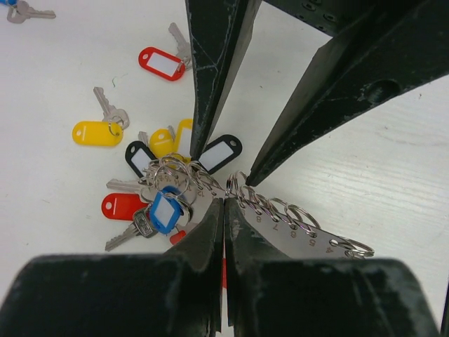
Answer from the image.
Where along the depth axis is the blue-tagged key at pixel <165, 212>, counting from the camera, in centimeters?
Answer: about 17.2 cm
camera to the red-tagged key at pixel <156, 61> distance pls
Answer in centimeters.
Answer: about 25.0 cm
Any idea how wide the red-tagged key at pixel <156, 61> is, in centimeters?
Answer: about 2.1 cm
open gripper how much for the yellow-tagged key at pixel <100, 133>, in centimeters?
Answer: about 2.1 cm
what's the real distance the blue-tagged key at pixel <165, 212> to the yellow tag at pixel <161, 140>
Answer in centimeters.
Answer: about 8.2 cm
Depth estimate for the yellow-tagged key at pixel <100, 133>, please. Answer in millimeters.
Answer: about 240 mm
